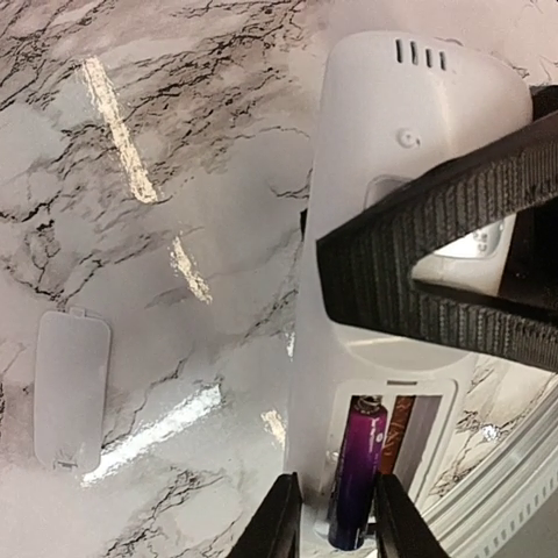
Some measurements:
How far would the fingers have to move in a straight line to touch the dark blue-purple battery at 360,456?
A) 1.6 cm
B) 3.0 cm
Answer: A
